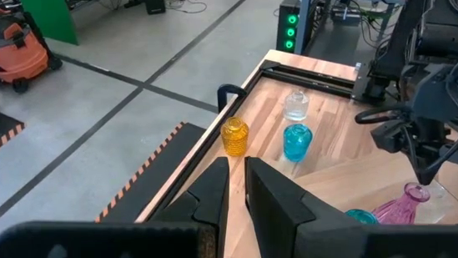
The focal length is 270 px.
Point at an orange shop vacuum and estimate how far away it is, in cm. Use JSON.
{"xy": [7, 40], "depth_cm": 236.5}
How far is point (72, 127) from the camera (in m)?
2.131
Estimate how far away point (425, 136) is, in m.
0.434
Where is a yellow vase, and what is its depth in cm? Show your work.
Pixel: (235, 129)
Edges: (222, 136), (247, 136)
Size in the image = 247 − 222 = 25 px
True size ≈ 6.4 cm
Distance = focal length × true size ÷ size in the image = 270 × 6.4 ÷ 25 = 69.1 cm
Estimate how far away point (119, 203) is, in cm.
159.5
